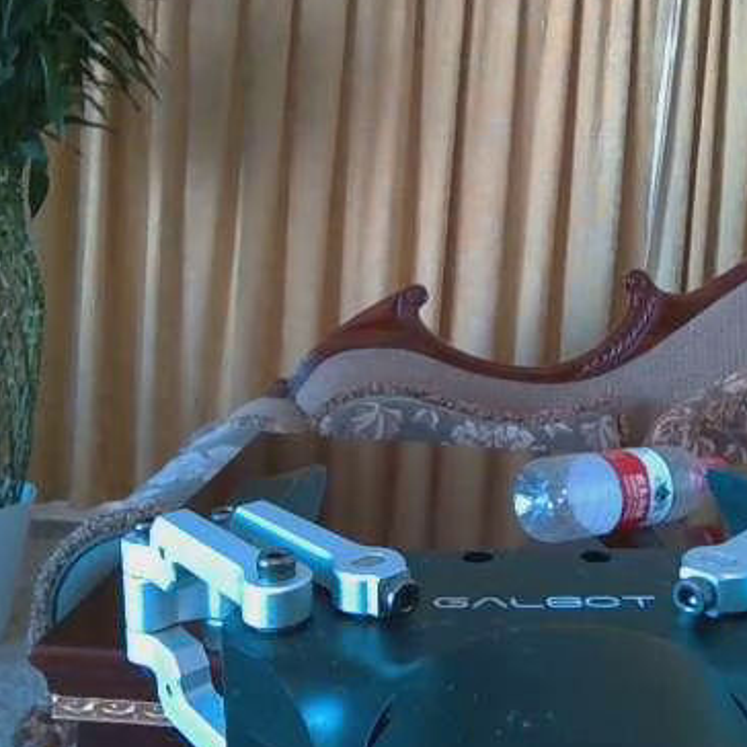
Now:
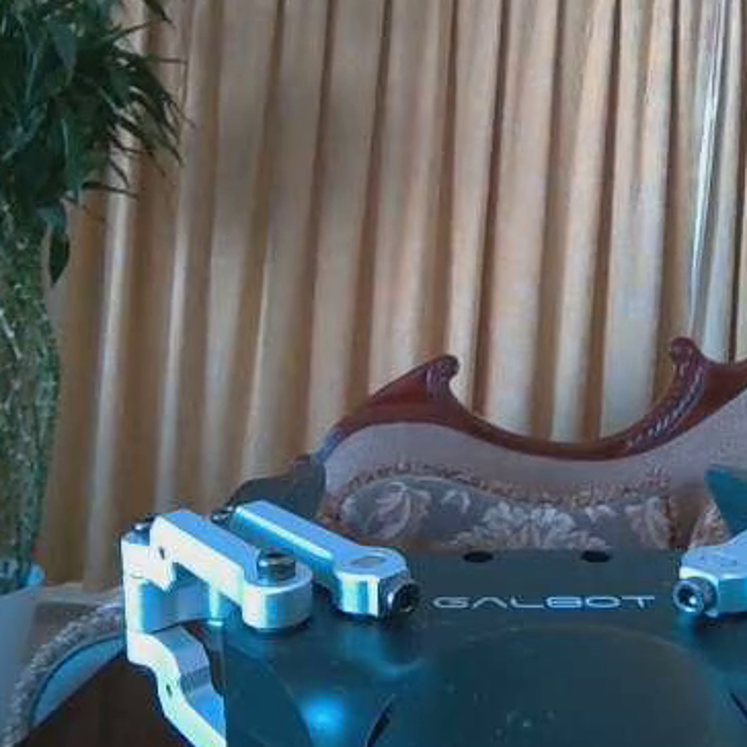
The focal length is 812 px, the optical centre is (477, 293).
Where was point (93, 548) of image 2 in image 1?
[78, 468]
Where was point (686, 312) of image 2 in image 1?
[642, 245]
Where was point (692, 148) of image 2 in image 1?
[651, 88]
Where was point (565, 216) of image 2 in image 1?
[529, 153]
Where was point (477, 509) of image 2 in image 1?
[445, 427]
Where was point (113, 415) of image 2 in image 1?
[93, 343]
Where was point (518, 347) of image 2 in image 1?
[482, 279]
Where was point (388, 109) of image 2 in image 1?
[358, 46]
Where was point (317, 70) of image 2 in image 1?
[286, 5]
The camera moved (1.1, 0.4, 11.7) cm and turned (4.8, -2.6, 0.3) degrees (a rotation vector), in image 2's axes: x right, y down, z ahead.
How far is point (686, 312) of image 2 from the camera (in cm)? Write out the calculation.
Match in image 1: (642, 245)
Lens distortion: small
Without the rotation = (642, 245) rotated by (-4.8, 2.6, -0.3) degrees = (680, 312)
Parallax in x = 680 − 686 = -6 px, too small to triangulate
Depth by eye ≈ 240.4 cm
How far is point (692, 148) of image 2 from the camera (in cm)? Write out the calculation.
Match in image 1: (651, 88)
Lens distortion: small
Without the rotation = (651, 88) rotated by (-4.8, 2.6, -0.3) degrees = (686, 156)
Parallax in y = 156 − 148 = 8 px, too small to triangulate
Depth by eye ≈ 241.0 cm
